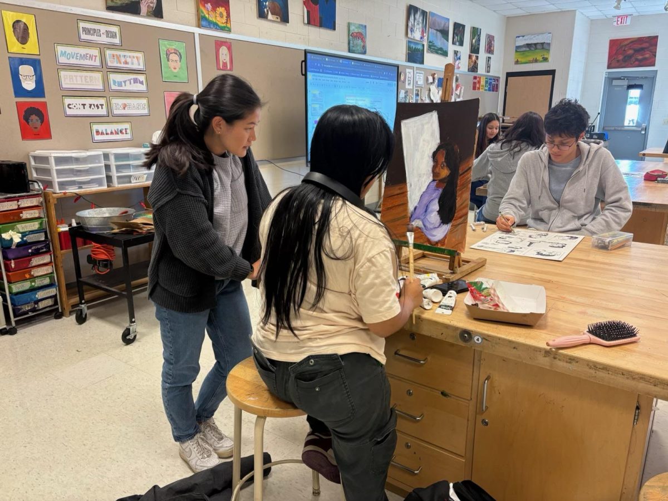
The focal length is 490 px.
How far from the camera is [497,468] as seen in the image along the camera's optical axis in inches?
56.6

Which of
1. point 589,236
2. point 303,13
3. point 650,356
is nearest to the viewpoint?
point 650,356

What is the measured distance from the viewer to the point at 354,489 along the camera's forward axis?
4.07 ft

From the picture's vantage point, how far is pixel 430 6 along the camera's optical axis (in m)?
6.33

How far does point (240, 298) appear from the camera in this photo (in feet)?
5.86

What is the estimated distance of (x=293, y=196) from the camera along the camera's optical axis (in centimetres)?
111

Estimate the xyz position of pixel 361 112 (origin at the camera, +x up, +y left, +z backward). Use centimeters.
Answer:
(30, -6, -108)

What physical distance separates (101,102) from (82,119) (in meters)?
0.17

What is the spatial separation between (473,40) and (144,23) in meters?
5.66

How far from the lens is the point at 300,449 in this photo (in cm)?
197

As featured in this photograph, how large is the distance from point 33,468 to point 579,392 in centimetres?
190

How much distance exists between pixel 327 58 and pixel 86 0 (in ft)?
7.03

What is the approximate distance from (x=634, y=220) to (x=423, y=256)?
2.24m

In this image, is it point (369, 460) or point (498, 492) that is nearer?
point (369, 460)

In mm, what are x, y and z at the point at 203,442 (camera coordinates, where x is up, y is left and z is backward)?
(-730, 497, -1869)

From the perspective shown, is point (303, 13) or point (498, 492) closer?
point (498, 492)

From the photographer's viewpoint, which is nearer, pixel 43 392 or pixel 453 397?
pixel 453 397

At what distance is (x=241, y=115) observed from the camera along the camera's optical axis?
1.48 metres

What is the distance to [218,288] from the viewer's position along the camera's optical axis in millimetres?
1686

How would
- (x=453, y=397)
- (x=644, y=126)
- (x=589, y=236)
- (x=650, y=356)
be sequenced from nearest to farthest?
(x=650, y=356) → (x=453, y=397) → (x=589, y=236) → (x=644, y=126)

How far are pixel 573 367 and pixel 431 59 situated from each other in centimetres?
624

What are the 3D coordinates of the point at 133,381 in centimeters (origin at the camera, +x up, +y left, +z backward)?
(-65, 100, -246)

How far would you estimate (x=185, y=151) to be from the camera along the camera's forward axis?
57.3 inches
